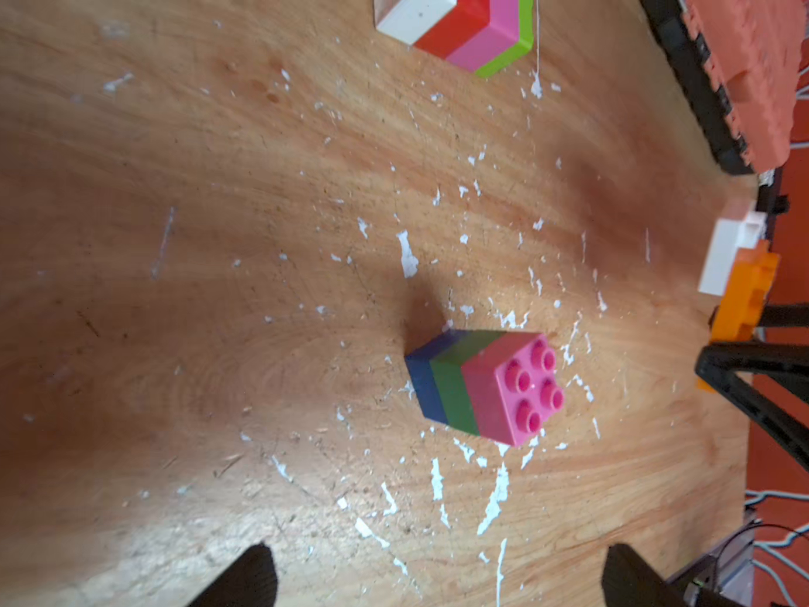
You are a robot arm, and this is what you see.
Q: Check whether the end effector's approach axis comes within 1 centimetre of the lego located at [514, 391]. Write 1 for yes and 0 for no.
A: 0
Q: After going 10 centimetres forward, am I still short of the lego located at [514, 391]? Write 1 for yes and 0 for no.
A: 0
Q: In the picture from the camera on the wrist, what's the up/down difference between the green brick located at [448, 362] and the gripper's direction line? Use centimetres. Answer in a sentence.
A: You need 0.9 centimetres up.
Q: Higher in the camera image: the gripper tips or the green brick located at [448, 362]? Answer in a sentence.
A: The green brick located at [448, 362] is higher in the camera image.
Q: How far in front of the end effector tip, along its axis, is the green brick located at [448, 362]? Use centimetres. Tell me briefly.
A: About 7.6 centimetres.
